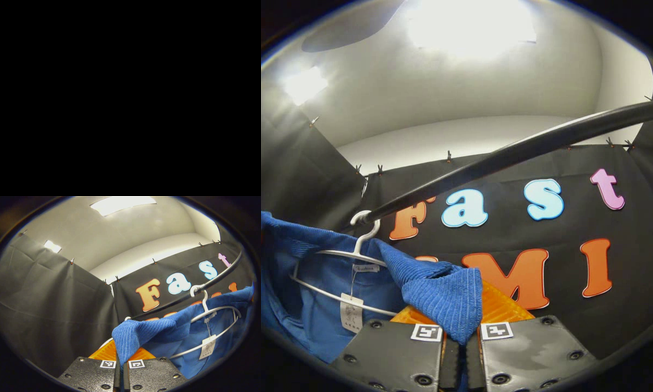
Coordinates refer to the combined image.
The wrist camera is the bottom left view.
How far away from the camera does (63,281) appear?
1.657 ft

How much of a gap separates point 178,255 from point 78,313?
1186 millimetres

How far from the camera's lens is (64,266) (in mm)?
557

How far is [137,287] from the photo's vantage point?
94.8cm

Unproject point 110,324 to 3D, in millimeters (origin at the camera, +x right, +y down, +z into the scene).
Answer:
(-190, 331, 781)

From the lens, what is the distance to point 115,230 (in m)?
1.31

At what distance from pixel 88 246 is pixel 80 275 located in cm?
127.1

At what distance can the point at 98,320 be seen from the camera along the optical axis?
0.67 metres

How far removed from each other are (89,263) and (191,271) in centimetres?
216.0

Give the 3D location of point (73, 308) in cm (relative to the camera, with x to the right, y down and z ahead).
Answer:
(-39.5, 11.1, 50.9)

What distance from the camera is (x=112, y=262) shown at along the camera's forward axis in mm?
1953

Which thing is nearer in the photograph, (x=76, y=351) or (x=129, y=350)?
(x=129, y=350)

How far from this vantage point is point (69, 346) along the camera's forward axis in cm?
32.2

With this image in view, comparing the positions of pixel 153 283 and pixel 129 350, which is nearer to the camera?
pixel 129 350

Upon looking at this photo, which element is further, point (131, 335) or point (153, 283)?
point (153, 283)

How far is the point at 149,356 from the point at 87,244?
2.05 meters

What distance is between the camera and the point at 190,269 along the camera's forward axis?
0.69 metres
